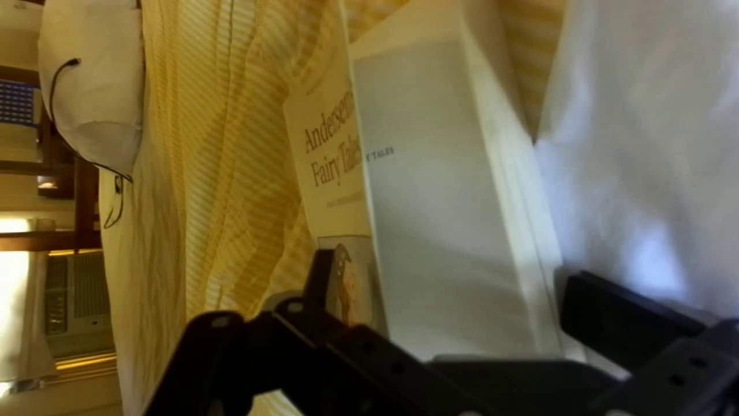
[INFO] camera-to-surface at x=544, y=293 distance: 0.129 metres.
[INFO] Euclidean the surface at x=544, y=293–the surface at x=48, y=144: 2.433 metres.
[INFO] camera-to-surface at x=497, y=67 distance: 0.134 metres.
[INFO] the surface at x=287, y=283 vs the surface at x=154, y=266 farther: The surface at x=154, y=266.
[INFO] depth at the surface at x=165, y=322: 0.939 metres.
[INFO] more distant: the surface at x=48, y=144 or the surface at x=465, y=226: The surface at x=48, y=144.
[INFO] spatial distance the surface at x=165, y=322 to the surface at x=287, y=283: 0.839 metres.
